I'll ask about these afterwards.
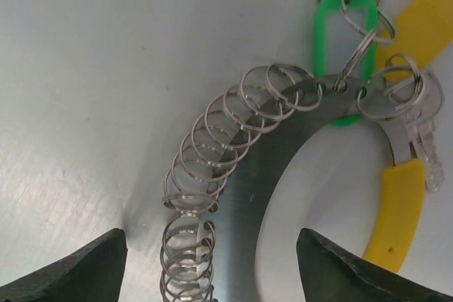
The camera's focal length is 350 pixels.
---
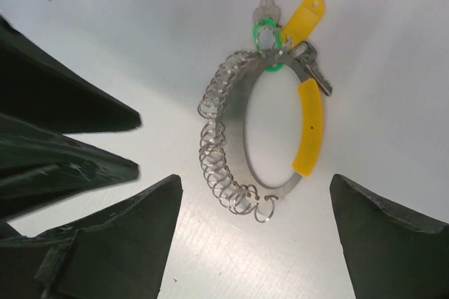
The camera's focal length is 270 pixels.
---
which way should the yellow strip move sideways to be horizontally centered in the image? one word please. left
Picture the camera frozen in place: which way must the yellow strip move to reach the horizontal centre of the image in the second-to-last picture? left
